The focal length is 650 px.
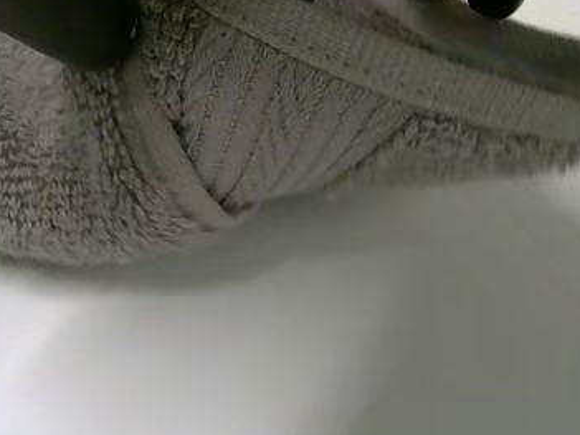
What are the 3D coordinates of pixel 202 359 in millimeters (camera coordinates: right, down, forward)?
(-18, 29, 136)

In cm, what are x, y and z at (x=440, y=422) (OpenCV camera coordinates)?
(2.8, 3.8, 12.9)

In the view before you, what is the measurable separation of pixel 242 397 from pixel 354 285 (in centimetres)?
3.9

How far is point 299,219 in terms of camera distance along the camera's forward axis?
167mm

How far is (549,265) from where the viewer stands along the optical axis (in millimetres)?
161

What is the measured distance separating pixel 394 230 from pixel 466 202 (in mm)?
23

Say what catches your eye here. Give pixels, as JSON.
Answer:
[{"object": "towel", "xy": [261, 121]}]

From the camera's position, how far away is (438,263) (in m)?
0.160

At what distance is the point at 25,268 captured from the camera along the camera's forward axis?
145mm

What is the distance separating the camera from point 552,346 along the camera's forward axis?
0.143 meters

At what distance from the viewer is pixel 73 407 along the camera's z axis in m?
0.127

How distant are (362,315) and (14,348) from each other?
7.5 centimetres

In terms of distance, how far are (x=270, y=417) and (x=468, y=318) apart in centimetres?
5.0

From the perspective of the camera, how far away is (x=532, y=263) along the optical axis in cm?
16.1

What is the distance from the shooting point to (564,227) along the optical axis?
171 mm
